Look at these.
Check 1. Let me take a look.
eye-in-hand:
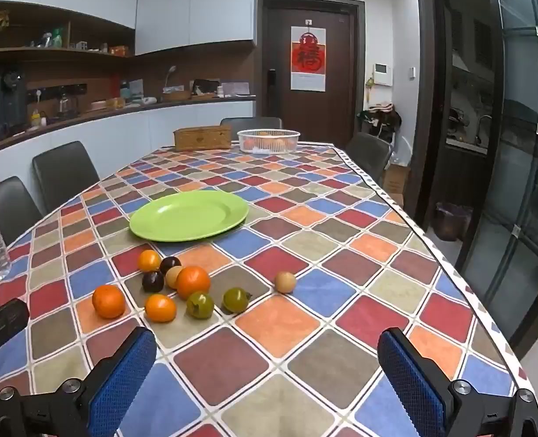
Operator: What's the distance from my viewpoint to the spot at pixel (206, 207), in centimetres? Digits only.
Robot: 52.6
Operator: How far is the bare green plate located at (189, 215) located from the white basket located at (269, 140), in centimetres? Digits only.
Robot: 60.4
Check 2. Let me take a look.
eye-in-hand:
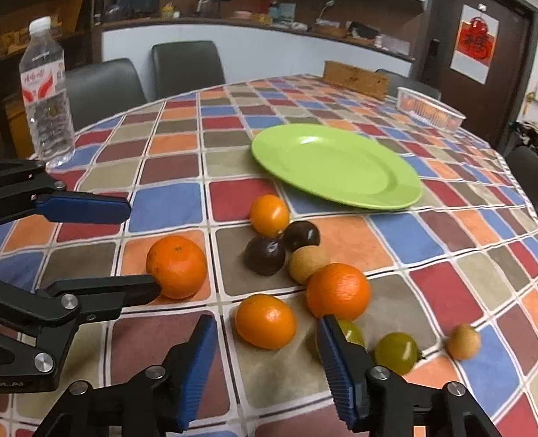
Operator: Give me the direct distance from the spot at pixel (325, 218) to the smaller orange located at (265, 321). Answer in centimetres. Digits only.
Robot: 13.9
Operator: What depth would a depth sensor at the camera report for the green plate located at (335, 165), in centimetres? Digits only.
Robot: 33.5
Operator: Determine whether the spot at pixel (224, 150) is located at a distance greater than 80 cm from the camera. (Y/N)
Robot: N
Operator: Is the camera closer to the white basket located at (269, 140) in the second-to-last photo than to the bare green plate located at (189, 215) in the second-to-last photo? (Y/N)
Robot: N
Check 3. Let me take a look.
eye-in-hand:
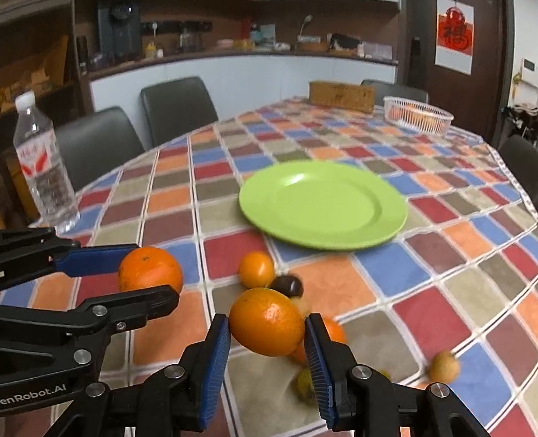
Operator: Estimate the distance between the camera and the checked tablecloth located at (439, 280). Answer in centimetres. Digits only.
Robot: 24.1
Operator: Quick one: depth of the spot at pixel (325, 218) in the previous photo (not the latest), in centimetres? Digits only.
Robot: 25.1
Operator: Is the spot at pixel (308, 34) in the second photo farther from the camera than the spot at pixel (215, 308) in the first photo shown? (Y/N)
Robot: Y
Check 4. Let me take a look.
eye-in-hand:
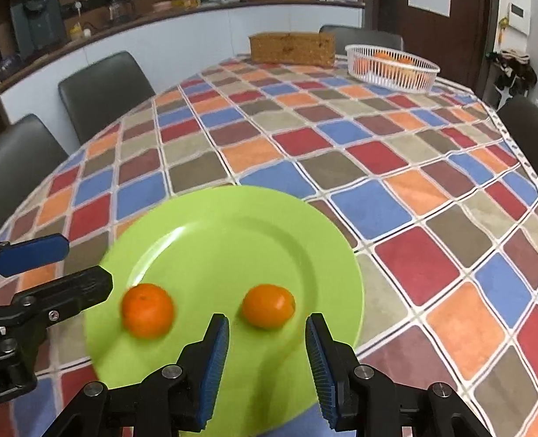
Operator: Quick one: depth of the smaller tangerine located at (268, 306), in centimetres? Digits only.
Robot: 16.5
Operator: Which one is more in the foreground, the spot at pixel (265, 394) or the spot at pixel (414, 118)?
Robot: spot at pixel (265, 394)
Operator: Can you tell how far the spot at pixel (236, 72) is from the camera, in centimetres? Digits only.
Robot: 68.1
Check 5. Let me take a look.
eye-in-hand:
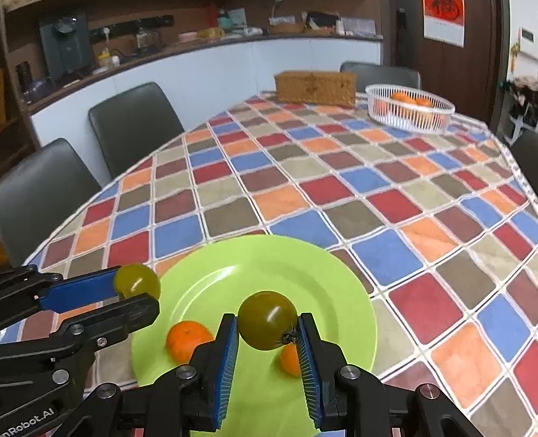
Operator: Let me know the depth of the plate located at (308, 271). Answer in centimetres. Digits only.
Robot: 26.5
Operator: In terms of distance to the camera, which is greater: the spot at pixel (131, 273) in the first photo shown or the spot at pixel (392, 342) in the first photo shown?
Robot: spot at pixel (131, 273) in the first photo shown
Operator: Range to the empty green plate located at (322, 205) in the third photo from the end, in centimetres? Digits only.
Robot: 35.2
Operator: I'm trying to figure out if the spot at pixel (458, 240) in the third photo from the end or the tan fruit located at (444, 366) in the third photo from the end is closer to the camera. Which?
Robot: tan fruit located at (444, 366) in the third photo from the end
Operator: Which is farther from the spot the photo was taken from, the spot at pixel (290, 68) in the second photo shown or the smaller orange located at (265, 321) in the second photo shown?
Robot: spot at pixel (290, 68) in the second photo shown
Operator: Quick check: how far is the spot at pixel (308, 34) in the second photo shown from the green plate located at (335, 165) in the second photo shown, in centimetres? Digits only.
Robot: 197.2
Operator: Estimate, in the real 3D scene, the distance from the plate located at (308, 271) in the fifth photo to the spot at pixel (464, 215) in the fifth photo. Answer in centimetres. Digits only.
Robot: 27.5
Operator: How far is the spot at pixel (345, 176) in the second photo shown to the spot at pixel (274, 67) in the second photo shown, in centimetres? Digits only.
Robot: 174.0
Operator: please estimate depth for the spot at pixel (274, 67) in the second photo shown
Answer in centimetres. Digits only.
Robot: 171.7
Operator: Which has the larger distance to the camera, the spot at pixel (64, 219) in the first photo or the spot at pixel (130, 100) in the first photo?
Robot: spot at pixel (130, 100) in the first photo
